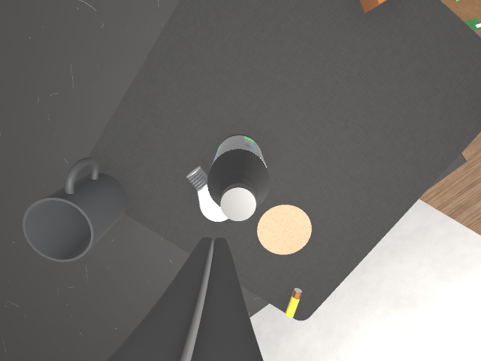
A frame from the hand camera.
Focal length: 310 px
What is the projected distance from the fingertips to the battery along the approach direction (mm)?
approximately 292 millimeters

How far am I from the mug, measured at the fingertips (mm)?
approximately 371 millimeters

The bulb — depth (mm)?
approximately 425 millimeters

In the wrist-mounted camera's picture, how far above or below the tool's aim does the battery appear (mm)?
down by 269 millimeters

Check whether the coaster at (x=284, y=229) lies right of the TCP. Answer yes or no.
yes

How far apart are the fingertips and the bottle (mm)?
approximately 140 millimeters

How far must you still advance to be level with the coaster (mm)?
approximately 305 millimeters

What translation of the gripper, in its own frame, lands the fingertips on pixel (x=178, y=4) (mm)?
left by 68 millimeters / up by 176 millimeters / forward by 317 millimeters

